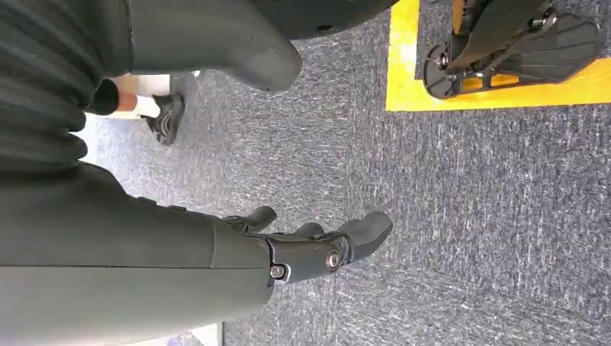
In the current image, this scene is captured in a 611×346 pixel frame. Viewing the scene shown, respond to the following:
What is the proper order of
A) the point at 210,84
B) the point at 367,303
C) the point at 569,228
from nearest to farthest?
the point at 569,228
the point at 367,303
the point at 210,84

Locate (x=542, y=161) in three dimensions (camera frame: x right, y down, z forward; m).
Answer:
(0.403, -0.023, 0.525)

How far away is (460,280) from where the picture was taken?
63.2cm

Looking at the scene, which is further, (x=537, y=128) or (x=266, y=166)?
(x=266, y=166)

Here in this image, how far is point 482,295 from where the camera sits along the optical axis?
23.75 inches

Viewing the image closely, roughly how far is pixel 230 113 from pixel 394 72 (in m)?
0.69

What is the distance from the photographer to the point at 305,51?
90.8 centimetres

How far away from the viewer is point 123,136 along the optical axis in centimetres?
206.3

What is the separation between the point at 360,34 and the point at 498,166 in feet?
1.47

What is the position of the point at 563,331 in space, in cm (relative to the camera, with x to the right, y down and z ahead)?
(43.1, 26.3, 51.8)

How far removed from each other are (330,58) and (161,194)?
128.8 centimetres

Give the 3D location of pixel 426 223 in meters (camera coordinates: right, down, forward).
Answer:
(0.263, 0.104, 0.676)

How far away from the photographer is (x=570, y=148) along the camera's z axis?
50.0cm

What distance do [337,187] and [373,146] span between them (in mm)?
155

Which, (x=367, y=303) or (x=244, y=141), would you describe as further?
(x=244, y=141)

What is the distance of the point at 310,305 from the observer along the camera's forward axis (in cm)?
94.5

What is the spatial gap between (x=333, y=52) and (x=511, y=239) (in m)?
0.60

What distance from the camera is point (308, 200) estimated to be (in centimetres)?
92.7

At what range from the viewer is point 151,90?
1.47 meters

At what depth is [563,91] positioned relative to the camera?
50.4 centimetres

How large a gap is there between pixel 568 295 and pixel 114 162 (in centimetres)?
250.1

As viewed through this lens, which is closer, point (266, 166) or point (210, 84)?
point (266, 166)

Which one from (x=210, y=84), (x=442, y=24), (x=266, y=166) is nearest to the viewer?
(x=442, y=24)
